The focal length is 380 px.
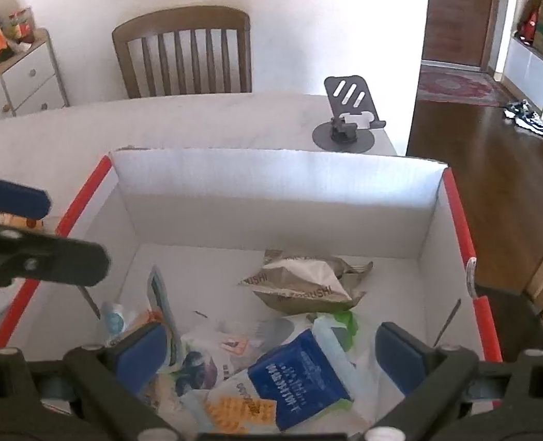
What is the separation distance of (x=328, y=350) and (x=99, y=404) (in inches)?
6.21

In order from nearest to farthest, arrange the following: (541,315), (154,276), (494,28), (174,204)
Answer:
(154,276) → (174,204) → (541,315) → (494,28)

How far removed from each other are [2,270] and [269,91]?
1268 millimetres

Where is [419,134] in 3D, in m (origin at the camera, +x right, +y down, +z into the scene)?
(0.799, -0.469, 1.942)

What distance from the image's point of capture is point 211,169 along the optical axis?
306 mm

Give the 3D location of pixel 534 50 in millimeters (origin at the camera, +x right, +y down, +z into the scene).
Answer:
(1770, -1167, 1962)

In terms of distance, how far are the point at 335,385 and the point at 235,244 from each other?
0.621ft

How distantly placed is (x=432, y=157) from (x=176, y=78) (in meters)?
1.27

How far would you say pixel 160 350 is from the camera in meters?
0.12

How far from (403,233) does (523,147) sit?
211.4 centimetres

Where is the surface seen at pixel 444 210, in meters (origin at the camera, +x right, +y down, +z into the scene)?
(0.127, -0.008, 0.263)

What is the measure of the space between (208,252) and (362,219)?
146 mm

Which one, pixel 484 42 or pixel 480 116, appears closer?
pixel 480 116

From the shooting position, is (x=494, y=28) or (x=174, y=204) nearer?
(x=174, y=204)

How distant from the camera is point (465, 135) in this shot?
76.46 inches

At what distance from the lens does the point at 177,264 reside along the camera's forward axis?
1.148 ft

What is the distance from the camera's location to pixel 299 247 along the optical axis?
1.145 feet

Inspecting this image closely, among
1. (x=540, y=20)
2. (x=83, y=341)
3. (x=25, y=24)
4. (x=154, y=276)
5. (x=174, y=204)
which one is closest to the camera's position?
(x=154, y=276)

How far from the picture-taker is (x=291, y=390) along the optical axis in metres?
0.19

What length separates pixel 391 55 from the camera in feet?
3.81

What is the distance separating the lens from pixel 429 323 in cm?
27.8

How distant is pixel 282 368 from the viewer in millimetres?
200
